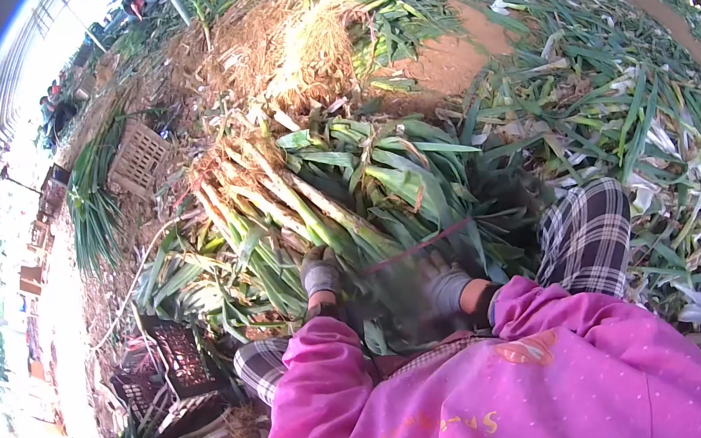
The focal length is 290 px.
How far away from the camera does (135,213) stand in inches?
54.48

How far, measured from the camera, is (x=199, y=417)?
850 millimetres

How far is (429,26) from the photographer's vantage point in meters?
1.198

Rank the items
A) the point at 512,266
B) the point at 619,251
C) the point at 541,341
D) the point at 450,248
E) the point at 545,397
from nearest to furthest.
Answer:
the point at 545,397 → the point at 541,341 → the point at 619,251 → the point at 512,266 → the point at 450,248

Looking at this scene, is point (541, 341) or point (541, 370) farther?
point (541, 341)

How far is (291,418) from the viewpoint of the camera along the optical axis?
0.966 ft

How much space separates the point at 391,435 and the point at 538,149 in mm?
1018

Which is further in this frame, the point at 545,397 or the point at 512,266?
the point at 512,266

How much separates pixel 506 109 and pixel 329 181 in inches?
27.12

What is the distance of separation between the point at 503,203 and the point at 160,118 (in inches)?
78.40

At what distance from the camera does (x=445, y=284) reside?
485mm

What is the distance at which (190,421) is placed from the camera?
0.803 metres

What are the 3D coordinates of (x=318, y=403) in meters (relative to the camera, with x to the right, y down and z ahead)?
(-0.049, 0.227, 0.312)

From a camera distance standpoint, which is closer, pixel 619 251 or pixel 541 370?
pixel 541 370

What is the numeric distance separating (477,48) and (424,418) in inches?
58.90

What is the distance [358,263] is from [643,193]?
926 millimetres

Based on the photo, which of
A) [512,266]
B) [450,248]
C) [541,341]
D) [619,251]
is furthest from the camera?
[450,248]

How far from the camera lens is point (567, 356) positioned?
189 millimetres

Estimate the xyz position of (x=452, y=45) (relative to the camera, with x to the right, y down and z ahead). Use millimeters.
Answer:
(444, -852, 1168)

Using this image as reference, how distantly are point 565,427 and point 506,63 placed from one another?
1.338 metres

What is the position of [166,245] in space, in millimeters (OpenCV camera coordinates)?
(-699, 73, 938)

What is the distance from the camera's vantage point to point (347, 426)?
26.4cm

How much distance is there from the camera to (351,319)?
47.6 cm
